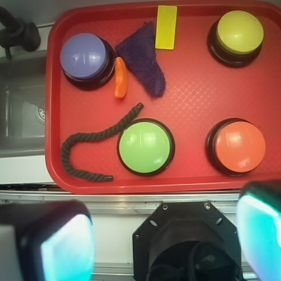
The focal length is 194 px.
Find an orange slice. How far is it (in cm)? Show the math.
Position in the image: (121, 79)
Opposite edges: (120, 98), (121, 58)
Size in pixels = √((121 − 120)² + (98 − 58)²) = 40 px
Real size ≈ 6.1 cm
Depth = focal length × real size / size in pixels = 194 × 6.1 / 40 = 29.6 cm
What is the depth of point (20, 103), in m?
0.303
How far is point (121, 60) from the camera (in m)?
0.286
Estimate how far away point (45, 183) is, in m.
0.293
